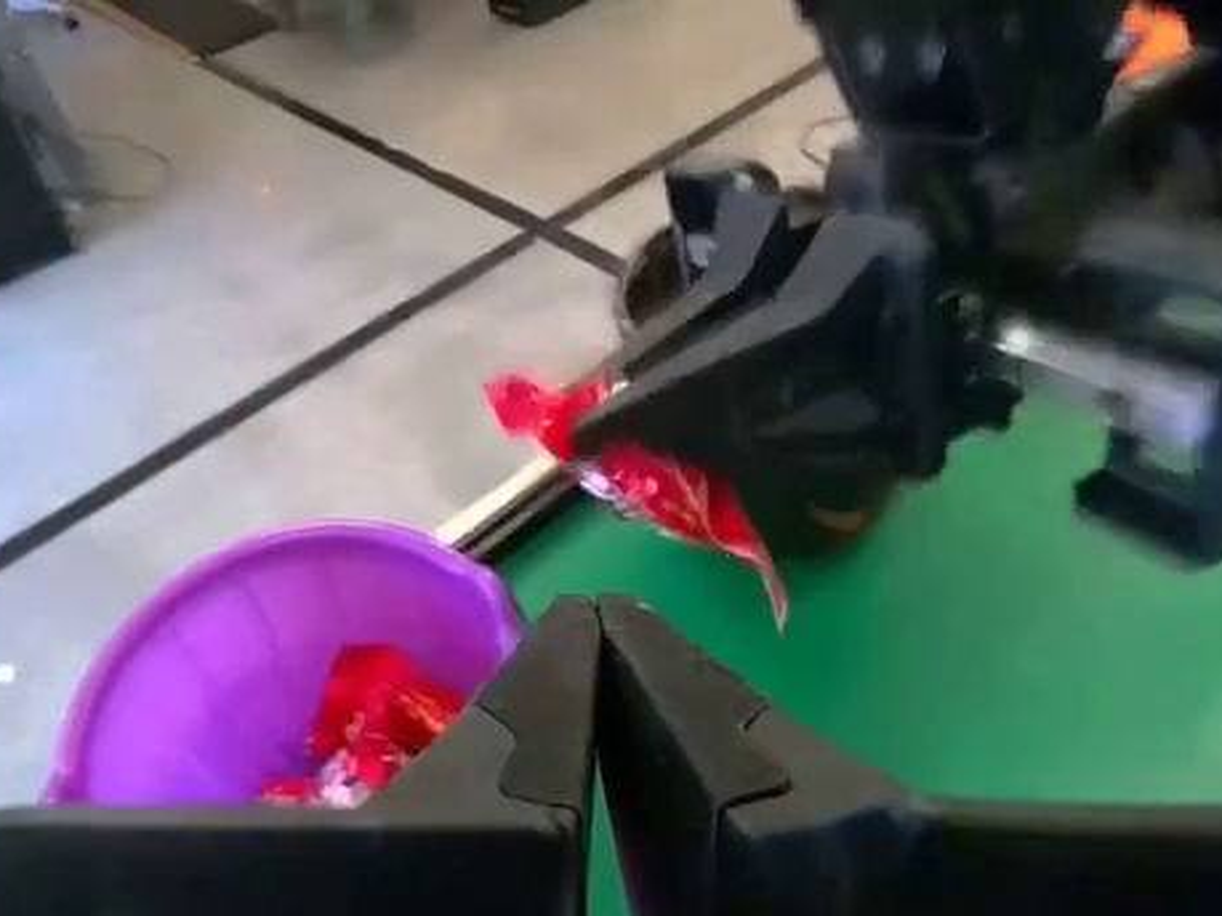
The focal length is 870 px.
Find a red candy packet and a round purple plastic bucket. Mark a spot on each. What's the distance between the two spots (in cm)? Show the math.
Red candy packet: at (656, 488), depth: about 19.7 cm
Round purple plastic bucket: at (201, 690), depth: about 35.4 cm
Gap in the image plane: about 18.3 cm
Depth gap = 35.4 - 19.7 = 15.7 cm
Distance = sqrt(gap in the image plane^2 + depth gap^2) = sqrt(18.3^2 + 15.7^2) = 24.1 cm
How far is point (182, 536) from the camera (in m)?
1.709
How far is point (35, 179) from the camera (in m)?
2.361
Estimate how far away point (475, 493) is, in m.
1.698
